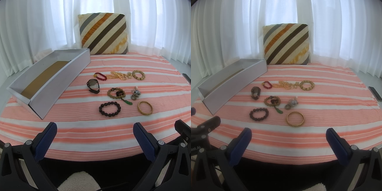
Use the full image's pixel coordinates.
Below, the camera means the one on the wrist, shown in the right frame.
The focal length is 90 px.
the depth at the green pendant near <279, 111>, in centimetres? 34.3
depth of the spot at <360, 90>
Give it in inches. 17.4
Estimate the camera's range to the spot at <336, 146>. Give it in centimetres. 7.1
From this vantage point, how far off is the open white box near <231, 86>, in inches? 16.5
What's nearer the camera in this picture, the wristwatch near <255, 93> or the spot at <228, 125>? spot at <228, 125>
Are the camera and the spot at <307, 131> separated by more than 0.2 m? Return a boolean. true
